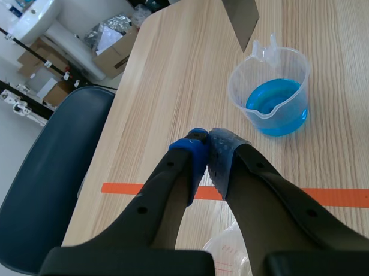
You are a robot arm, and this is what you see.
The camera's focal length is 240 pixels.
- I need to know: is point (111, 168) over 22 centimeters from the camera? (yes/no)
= Yes
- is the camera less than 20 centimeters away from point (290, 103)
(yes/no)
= No
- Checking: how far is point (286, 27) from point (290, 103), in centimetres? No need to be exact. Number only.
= 24
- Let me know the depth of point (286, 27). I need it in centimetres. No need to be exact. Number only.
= 41
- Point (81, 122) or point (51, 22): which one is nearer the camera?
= point (81, 122)
